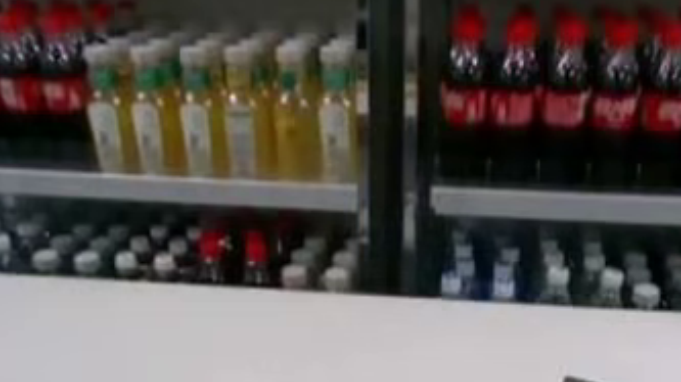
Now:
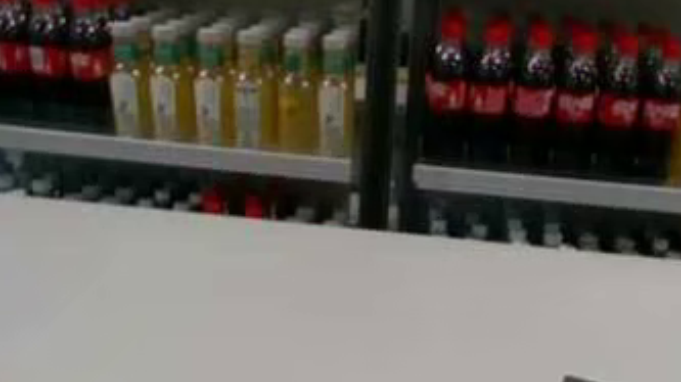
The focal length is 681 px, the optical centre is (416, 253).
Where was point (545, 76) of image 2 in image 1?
[577, 77]
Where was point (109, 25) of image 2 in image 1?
[86, 50]
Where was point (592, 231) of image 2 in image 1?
[637, 250]
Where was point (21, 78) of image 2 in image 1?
out of view
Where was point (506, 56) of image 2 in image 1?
[530, 57]
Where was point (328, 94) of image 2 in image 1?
[329, 113]
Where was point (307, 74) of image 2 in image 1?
[305, 91]
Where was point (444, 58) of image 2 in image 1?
[460, 63]
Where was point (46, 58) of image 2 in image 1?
[17, 91]
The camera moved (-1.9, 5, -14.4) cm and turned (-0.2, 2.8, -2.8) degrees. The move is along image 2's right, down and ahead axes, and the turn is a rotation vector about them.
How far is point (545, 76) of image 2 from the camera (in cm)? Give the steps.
In image 1: (577, 77)
Lens distortion: small
Without the rotation = (577, 77) rotated by (0.2, -2.8, 2.8) degrees = (551, 84)
Disparity in y = 84 - 76 = 8 px, too small to triangulate
Estimated depth ≈ 110.5 cm
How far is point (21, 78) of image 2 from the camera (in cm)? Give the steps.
In image 1: out of view, so can't triangulate
Estimated depth ≈ 116.7 cm
